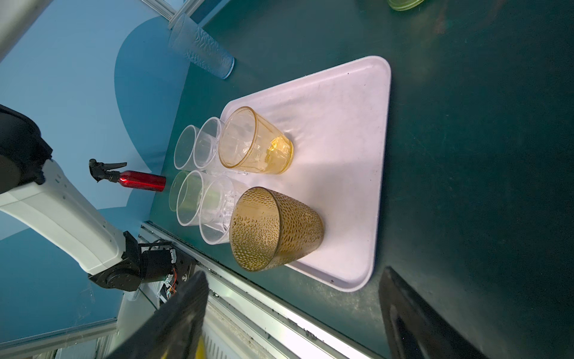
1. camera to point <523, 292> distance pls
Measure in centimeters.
About 14.9 centimeters
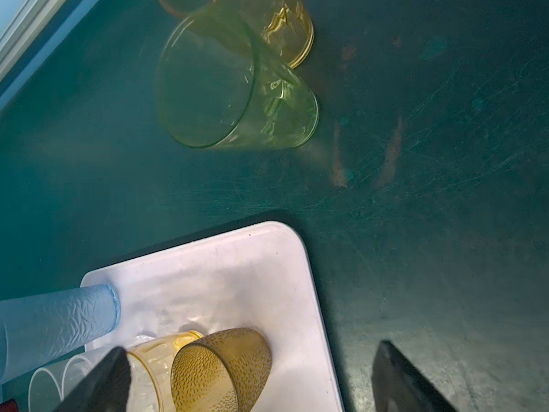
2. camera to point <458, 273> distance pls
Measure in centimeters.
About 25.1 centimeters
